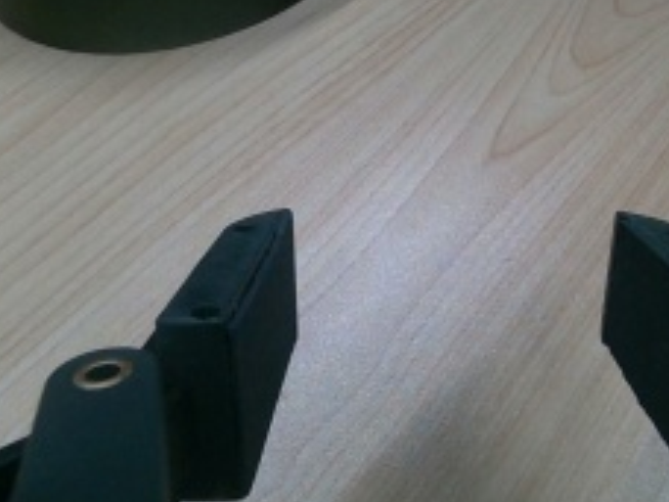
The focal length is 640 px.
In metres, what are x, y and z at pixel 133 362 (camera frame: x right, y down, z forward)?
(-0.021, 0.012, 0.071)

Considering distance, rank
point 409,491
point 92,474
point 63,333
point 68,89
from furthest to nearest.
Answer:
point 68,89, point 63,333, point 409,491, point 92,474

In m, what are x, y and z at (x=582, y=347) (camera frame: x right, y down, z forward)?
(0.054, 0.021, 0.136)

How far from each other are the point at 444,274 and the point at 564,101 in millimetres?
68

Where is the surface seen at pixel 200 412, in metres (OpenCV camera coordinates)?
(-0.015, 0.018, 0.075)

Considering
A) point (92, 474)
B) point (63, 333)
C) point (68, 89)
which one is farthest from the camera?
point (68, 89)

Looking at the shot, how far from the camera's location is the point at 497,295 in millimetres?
146

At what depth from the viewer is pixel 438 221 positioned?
0.160m

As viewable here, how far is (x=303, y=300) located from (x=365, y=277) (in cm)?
1.6

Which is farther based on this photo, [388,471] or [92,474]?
[388,471]

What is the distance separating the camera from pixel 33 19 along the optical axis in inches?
8.33

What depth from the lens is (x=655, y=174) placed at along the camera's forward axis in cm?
15.9

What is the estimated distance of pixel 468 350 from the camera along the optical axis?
0.459ft

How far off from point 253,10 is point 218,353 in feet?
0.545

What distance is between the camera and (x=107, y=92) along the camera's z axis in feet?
0.669

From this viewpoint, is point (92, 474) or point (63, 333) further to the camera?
point (63, 333)

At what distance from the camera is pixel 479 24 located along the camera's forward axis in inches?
7.93

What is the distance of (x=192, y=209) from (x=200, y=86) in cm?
4.9

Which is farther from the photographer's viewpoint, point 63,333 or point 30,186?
point 30,186

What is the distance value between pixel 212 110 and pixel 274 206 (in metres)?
0.044

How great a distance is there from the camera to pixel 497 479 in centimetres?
12.4

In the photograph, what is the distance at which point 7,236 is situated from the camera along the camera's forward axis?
0.175 meters

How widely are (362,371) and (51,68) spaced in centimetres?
14.9
